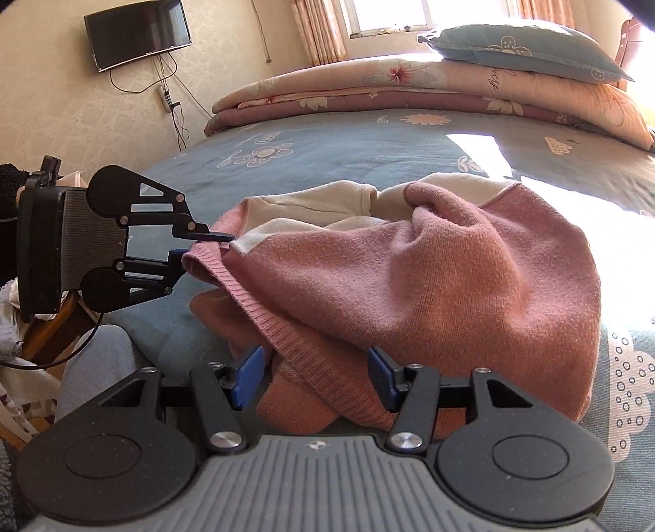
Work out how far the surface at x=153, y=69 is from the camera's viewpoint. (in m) about 1.417 metres
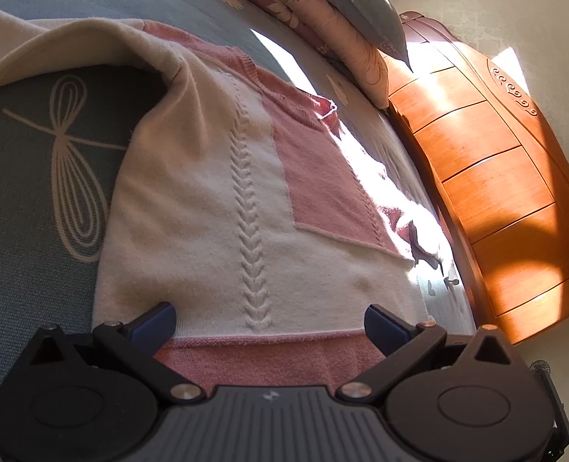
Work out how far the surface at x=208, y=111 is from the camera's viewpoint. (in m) about 0.224 metres
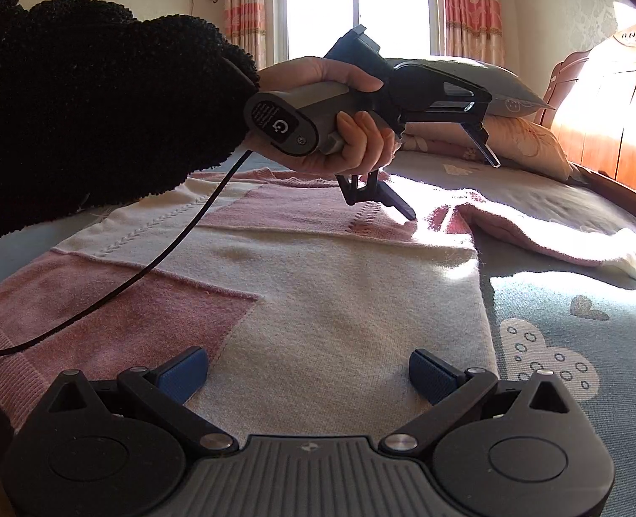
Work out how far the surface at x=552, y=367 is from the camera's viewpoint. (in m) about 0.139 metres
